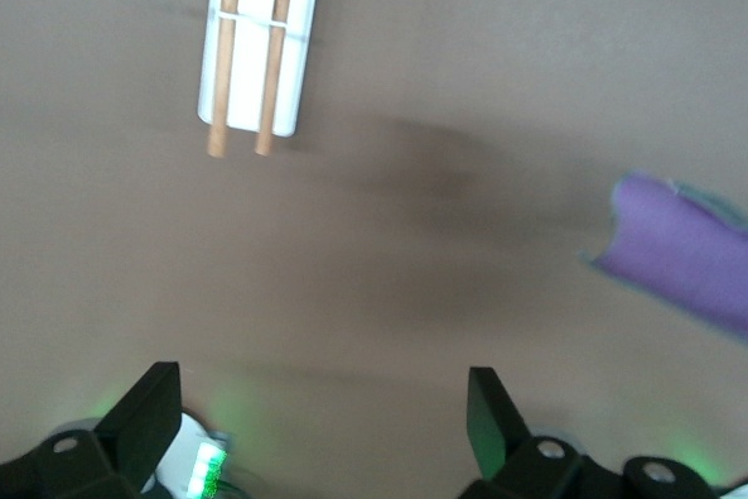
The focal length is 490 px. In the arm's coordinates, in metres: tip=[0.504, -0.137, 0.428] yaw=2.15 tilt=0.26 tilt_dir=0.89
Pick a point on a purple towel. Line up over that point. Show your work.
Purple towel: pixel (684, 246)
Spot straight below the gripper: (315, 141)
Gap right in the picture ≈ 0.251 m
Gap up in the picture ≈ -0.028 m
Picture right, in the arm's axes = (cos(yaw), sin(yaw)) = (cos(2.15), sin(2.15)) = (-0.547, 0.837)
Picture up, in the arm's axes = (-sin(yaw), cos(yaw)) = (-0.837, -0.547)
Move = gap right × picture right + gap up × picture up = 0.251 × (-0.547, 0.837) + (-0.028) × (-0.837, -0.547) = (-0.114, 0.225) m
New position = tip + move = (0.504, -0.137) + (-0.114, 0.225) = (0.390, 0.088) m
Length of the move = √((-0.114)² + 0.225²) = 0.252 m
Already lined up (within 0.02 m)? 0.252 ≥ 0.02, so no
